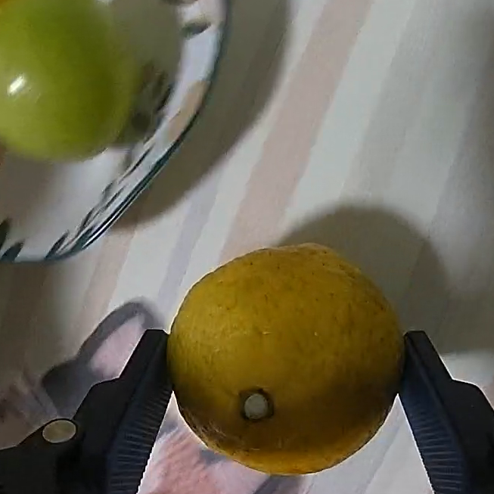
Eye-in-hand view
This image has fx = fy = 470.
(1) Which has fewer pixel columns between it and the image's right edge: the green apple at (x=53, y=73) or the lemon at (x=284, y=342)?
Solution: the lemon
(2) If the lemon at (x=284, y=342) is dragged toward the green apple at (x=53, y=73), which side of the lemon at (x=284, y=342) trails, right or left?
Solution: right
